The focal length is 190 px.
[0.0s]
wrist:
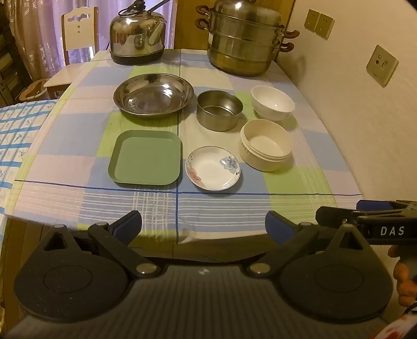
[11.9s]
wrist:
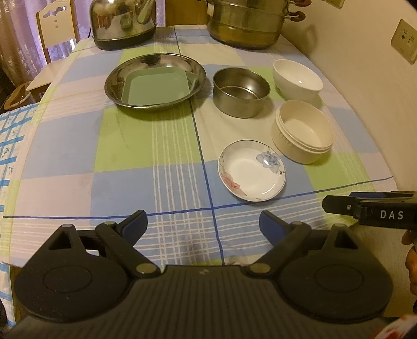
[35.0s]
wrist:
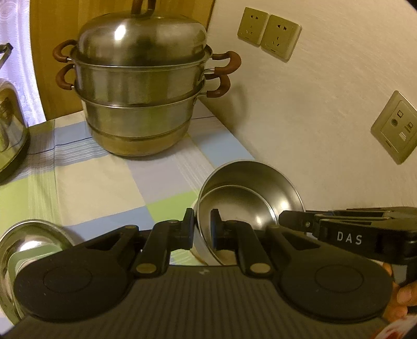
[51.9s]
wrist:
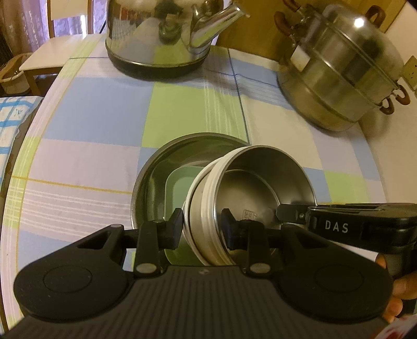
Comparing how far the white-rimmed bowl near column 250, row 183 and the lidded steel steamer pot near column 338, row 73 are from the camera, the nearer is the white-rimmed bowl.
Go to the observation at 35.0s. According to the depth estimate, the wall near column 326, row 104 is 298 millimetres from the camera.
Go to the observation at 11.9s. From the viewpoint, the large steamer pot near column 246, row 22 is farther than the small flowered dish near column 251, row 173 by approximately 146 millimetres.
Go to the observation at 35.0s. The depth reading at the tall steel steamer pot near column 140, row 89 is 279 millimetres.
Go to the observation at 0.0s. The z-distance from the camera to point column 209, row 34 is 598 millimetres.
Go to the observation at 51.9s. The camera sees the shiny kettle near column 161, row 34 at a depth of 260 millimetres.
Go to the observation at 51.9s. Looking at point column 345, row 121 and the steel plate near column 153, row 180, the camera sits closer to the steel plate near column 153, row 180.
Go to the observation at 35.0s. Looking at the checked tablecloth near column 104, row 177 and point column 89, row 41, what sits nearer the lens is point column 89, row 41.
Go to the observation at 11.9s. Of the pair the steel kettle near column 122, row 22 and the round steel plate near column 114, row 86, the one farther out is the steel kettle.
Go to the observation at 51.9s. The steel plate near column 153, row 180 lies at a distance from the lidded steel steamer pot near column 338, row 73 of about 369 millimetres.
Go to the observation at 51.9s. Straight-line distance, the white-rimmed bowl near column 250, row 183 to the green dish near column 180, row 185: 103 millimetres.
